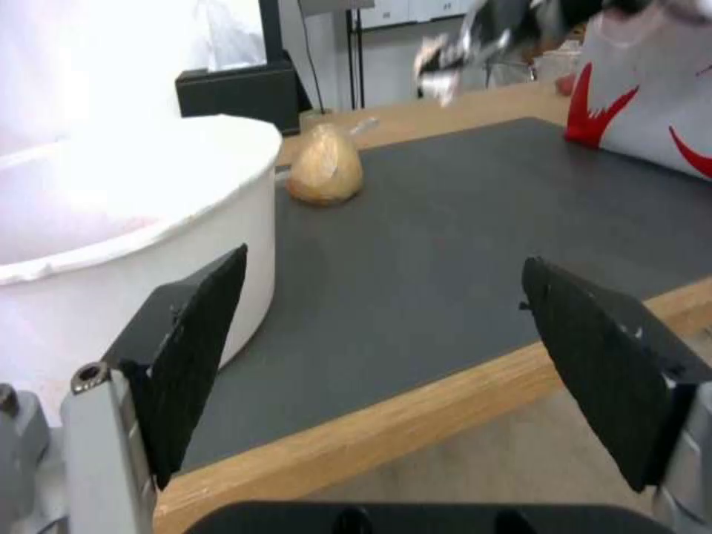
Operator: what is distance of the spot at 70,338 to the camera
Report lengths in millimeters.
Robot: 174 mm
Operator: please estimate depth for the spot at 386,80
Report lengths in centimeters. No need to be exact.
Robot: 326 cm
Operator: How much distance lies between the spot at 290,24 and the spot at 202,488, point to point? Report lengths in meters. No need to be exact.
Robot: 3.06 m
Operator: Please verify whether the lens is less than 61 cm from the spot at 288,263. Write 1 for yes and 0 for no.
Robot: 1
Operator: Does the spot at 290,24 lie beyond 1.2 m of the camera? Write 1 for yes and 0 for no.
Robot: 1
